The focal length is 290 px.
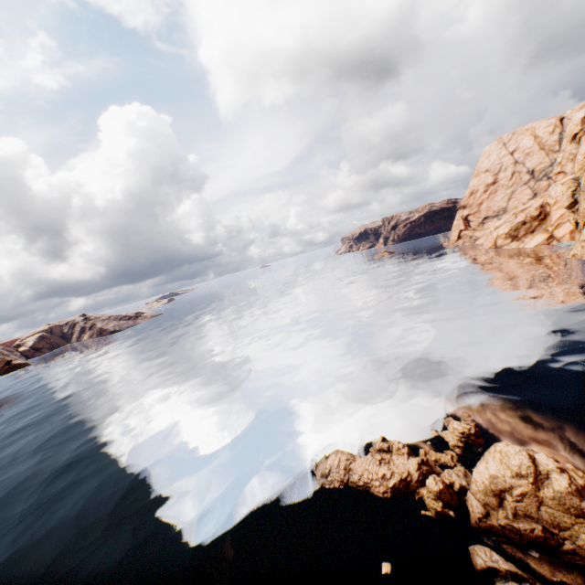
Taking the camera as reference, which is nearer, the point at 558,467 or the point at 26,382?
the point at 558,467

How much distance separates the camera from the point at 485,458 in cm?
1270

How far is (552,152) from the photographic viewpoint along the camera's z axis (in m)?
72.8

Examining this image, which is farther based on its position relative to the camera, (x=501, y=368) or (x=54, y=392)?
(x=54, y=392)

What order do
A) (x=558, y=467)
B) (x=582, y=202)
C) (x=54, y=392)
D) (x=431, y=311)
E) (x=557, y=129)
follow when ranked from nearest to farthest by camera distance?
(x=558, y=467), (x=431, y=311), (x=582, y=202), (x=54, y=392), (x=557, y=129)

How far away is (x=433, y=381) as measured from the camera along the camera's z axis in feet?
72.8

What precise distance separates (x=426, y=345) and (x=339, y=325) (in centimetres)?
1525

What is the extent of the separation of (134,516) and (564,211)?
76.6 meters

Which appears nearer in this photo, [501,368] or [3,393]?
[501,368]

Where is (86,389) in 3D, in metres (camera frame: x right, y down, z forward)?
(-33.21, 15.68, 47.12)

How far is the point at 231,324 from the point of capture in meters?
65.9

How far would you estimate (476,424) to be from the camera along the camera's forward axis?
1681 cm

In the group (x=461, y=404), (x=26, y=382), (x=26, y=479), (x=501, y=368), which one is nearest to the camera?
(x=461, y=404)

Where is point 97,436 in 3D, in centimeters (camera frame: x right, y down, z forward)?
(-1950, 1439, 2923)

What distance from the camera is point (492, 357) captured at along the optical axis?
23.1 metres

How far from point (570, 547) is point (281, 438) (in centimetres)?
1490

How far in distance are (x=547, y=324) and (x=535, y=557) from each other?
2212cm

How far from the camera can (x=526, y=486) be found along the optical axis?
10.6 metres

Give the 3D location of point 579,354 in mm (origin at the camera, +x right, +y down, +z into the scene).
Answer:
(20132, 4321, 20484)

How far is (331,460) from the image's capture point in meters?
16.5

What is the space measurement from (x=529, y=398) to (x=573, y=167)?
68.5 meters

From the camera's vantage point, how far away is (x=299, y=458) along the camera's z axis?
18.2 meters

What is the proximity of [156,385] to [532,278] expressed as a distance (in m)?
52.5
